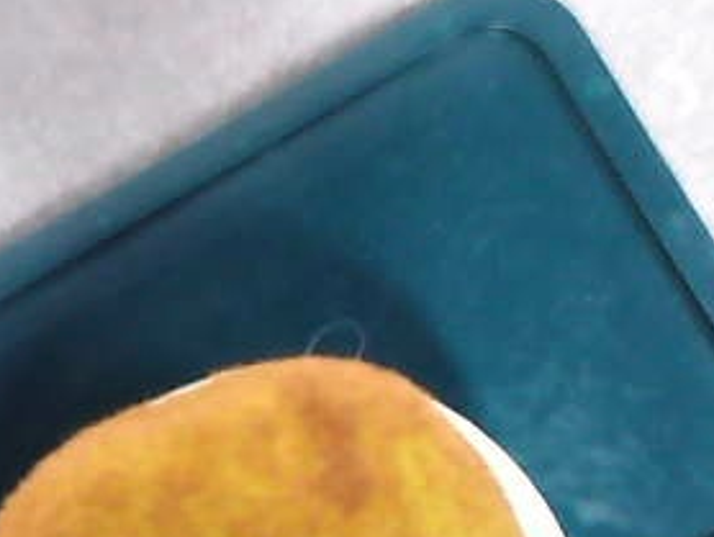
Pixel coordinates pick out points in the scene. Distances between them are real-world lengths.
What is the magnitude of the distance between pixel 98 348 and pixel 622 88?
0.152 meters

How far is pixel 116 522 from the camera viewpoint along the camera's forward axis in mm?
94

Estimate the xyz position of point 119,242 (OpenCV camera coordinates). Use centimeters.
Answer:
(-6.0, -0.7, 29.0)

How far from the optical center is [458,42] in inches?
12.21

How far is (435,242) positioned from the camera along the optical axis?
11.82 inches

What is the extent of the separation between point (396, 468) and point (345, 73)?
0.707ft

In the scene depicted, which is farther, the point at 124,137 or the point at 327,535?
the point at 124,137

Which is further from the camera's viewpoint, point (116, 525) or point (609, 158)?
point (609, 158)

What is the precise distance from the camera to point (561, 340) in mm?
300

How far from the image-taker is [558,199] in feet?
1.003

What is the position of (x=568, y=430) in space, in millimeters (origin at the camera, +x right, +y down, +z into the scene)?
(53, 41, 296)

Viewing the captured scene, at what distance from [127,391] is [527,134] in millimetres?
122

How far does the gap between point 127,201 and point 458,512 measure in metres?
0.206

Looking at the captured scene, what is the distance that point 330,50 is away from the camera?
1.009 ft

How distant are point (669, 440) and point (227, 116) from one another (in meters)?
0.139

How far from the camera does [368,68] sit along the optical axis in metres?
0.304

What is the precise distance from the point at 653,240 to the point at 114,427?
0.226m

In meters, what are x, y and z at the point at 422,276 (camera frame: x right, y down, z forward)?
(0.017, 0.002, 0.298)

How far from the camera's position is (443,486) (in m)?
0.099

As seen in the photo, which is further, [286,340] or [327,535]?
[286,340]

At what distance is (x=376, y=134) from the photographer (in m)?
0.303
